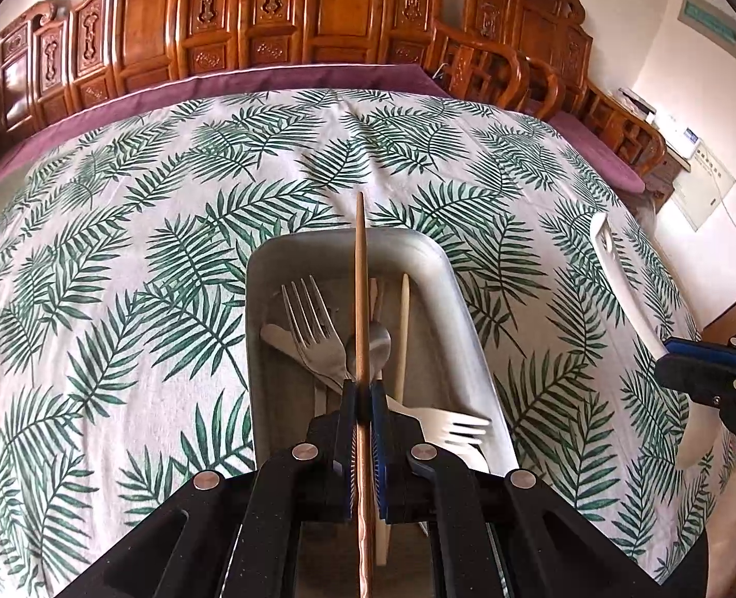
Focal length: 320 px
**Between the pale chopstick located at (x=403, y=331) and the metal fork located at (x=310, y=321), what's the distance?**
Roughly 6.7 centimetres.

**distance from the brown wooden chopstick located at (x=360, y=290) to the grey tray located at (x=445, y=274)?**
7.3 centimetres

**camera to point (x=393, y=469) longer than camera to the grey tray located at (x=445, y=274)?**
no

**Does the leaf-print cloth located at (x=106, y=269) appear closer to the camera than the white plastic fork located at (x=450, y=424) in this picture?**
no

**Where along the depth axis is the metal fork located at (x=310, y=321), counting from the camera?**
It's 18.3 centimetres away.

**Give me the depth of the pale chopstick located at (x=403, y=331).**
21.6 centimetres, roughly.

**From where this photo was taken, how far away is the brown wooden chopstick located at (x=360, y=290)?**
The brown wooden chopstick located at (x=360, y=290) sits about 14.5 centimetres away.

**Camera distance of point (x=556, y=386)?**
I'd estimate 21.6 centimetres.

